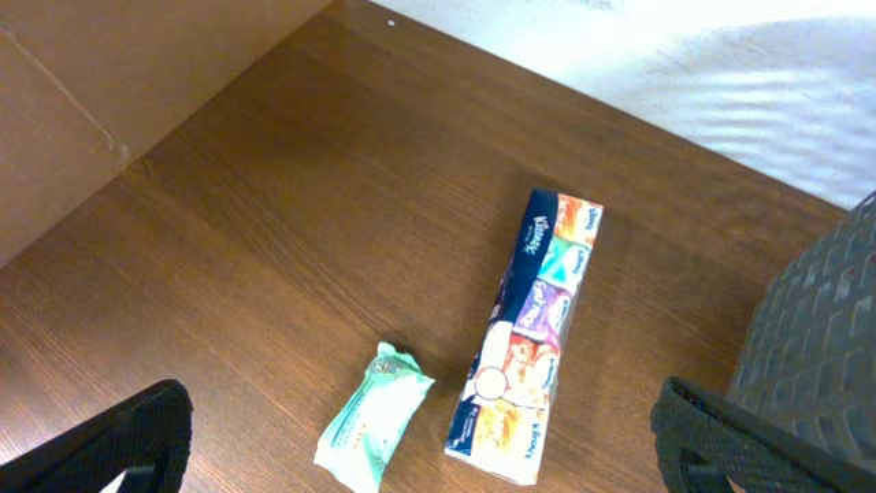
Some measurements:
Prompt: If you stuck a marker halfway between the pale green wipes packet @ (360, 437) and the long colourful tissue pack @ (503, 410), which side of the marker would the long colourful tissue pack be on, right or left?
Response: Right.

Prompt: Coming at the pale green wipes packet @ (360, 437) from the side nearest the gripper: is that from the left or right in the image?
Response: Right.

